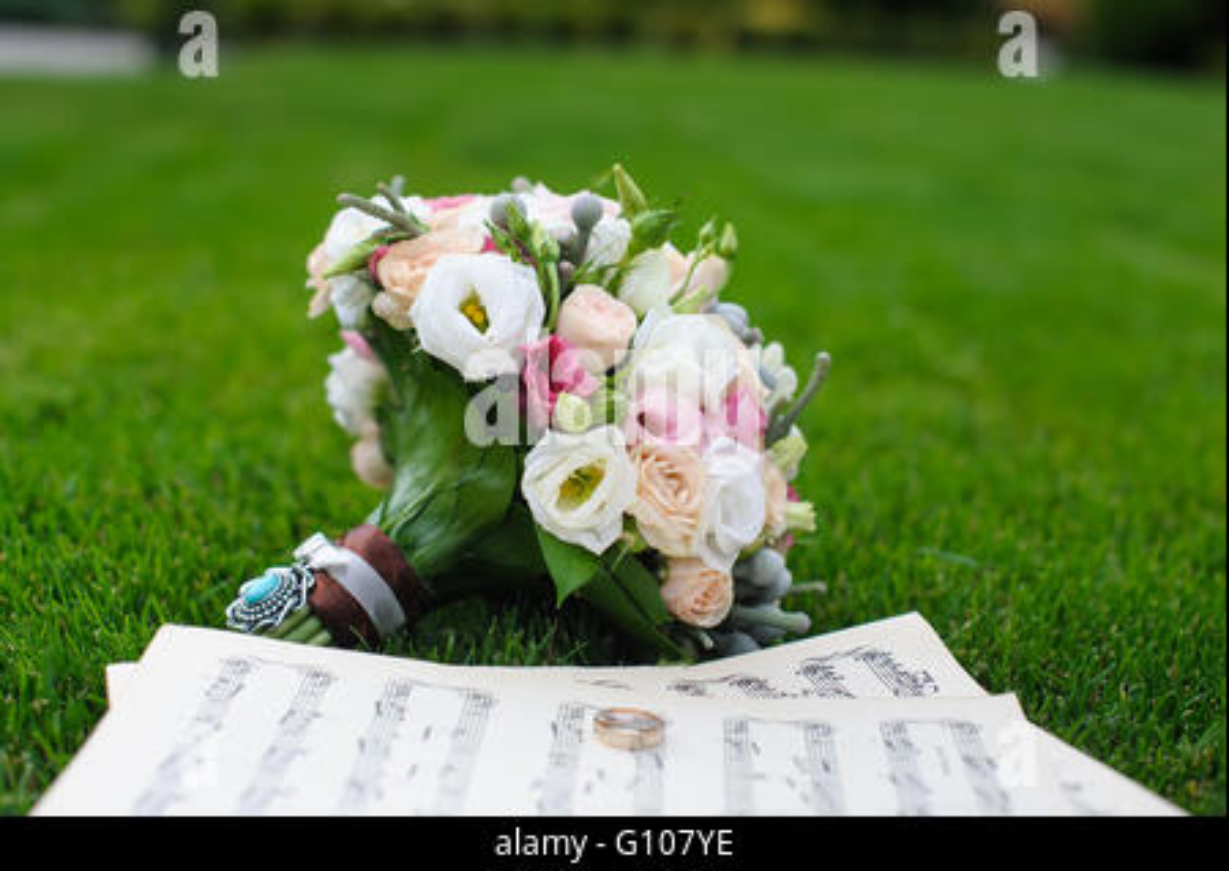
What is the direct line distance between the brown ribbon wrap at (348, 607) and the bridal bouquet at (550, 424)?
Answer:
10.7 centimeters or so.
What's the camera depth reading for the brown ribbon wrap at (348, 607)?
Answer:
It's about 71.9 centimeters away.
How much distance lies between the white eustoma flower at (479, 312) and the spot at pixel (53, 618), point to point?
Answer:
roughly 21.1 centimeters
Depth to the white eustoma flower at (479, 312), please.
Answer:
It's about 69.7 centimeters away.
